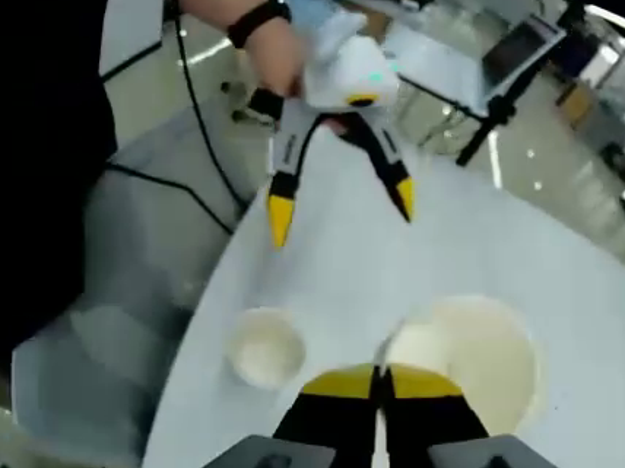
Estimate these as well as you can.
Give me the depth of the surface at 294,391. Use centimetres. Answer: approximately 33.3 centimetres
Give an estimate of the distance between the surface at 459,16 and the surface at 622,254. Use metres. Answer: approximately 5.242 metres
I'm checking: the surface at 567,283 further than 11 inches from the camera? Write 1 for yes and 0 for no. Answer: 1
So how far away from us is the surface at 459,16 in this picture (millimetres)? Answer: approximately 4521 millimetres
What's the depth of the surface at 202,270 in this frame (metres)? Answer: approximately 0.406 metres
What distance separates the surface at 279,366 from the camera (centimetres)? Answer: approximately 26.2 centimetres
